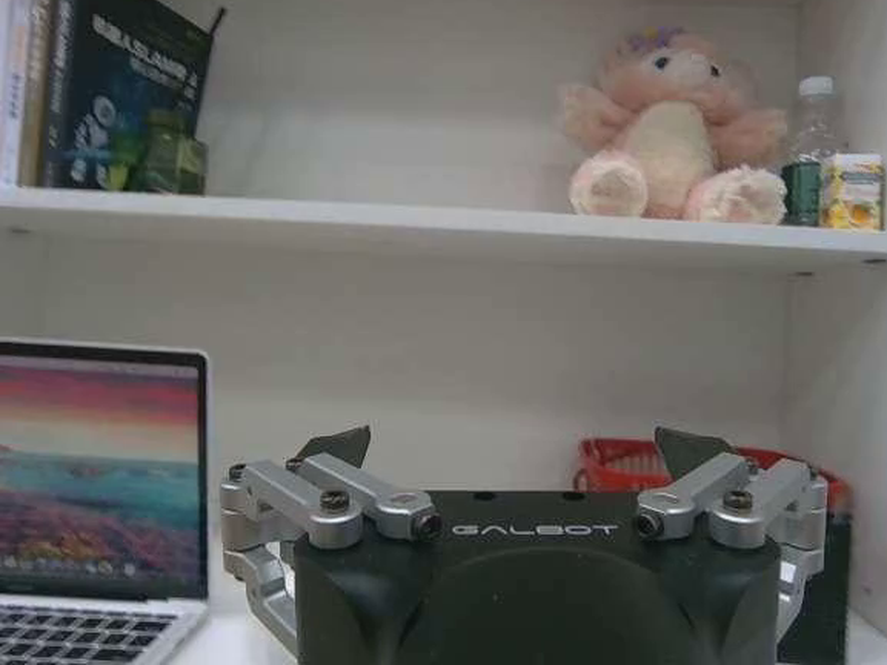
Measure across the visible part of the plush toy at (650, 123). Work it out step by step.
Physical span ~ 23.1 cm
Edge pixels: (563, 120), (786, 130)
Span in the image = sqrt((786 - 563)**2 + (130 - 120)**2) = 223 px
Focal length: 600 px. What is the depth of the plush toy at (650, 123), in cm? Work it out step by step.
Distance = focal length * physical span / span in the image = 600 * 23.1 / 223 = 62.2 cm
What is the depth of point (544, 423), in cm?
74.5
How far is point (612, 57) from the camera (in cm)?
70.8
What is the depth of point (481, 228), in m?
0.519
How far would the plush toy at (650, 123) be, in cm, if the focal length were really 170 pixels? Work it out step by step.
Distance = focal length * physical span / span in the image = 170 * 23.1 / 223 = 17.6 cm
